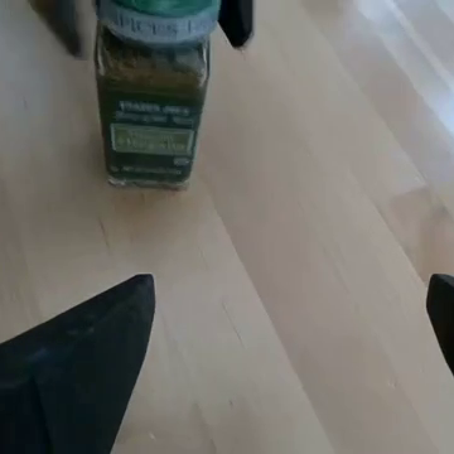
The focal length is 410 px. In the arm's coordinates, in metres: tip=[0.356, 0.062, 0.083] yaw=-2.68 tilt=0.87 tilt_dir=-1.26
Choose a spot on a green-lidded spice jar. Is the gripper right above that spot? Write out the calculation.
Green-lidded spice jar: pixel (151, 77)
Going straight down, the gripper lands at: (239, 360)
Gap right in the image ≈ -0.047 m
Gap up in the image ≈ 0.084 m
Image right, in the arm's axes = (cos(yaw), sin(yaw)) = (cos(-2.68), sin(-2.68)) = (-0.895, -0.445)
Image up, in the arm's axes = (-sin(yaw), cos(yaw)) = (0.445, -0.895)
Move = gap right * image right + gap up * image up = -0.047 * (-0.895, -0.445) + 0.084 * (0.445, -0.895) = (0.079, -0.054) m
Target = tip + move = (0.356, 0.062) + (0.079, -0.054) = (0.435, 0.008) m
Distance to move = sqrt(0.079^2 + (-0.054)^2) = 0.096 m
Lined up (within 0.02 m)? 0.096 >= 0.02, so no
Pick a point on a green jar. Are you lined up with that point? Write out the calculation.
Green jar: pixel (154, 23)
Going straight down, the gripper lands at: (239, 360)
Gap right in the image ≈ -0.045 m
Gap up in the image ≈ 0.084 m
Image right, in the arm's axes = (cos(yaw), sin(yaw)) = (cos(-2.68), sin(-2.68)) = (-0.895, -0.445)
Image up, in the arm's axes = (-sin(yaw), cos(yaw)) = (0.445, -0.895)
Move = gap right * image right + gap up * image up = -0.045 * (-0.895, -0.445) + 0.084 * (0.445, -0.895) = (0.078, -0.055) m
Target = tip + move = (0.356, 0.062) + (0.078, -0.055) = (0.434, 0.007) m
Distance to move = sqrt(0.078^2 + (-0.055)^2) = 0.095 m
Lined up (within 0.02 m)? 0.095 >= 0.02, so no
